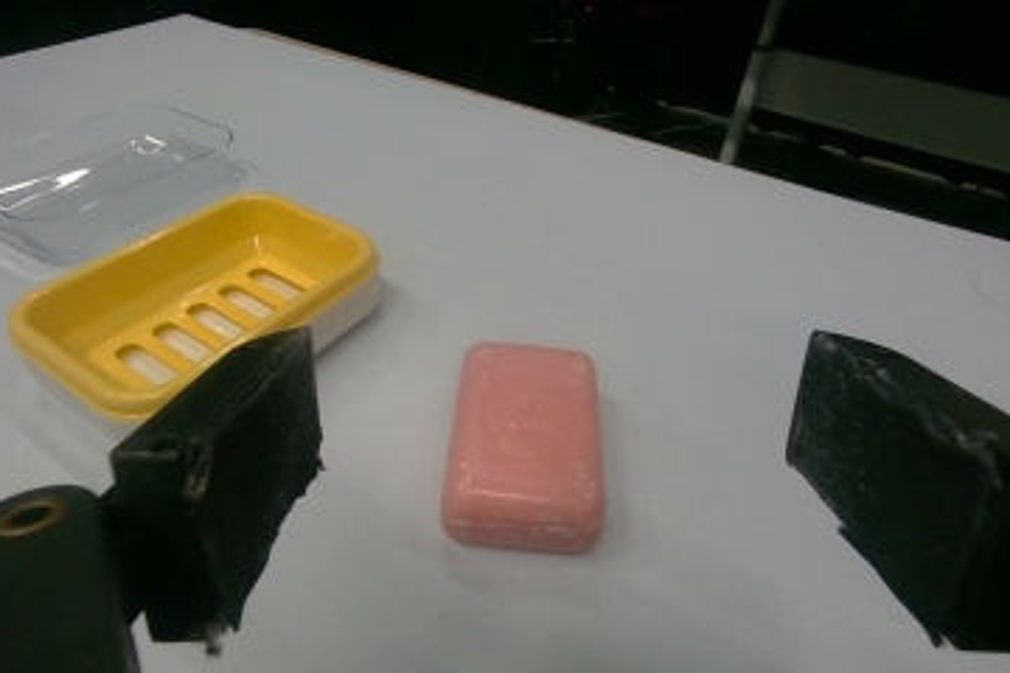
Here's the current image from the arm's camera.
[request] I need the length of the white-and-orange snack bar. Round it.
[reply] I don't see any white-and-orange snack bar in this image.
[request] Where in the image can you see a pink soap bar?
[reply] column 526, row 444
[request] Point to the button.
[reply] I can't find the button in this picture.
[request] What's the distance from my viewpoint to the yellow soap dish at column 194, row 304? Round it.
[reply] 27 centimetres
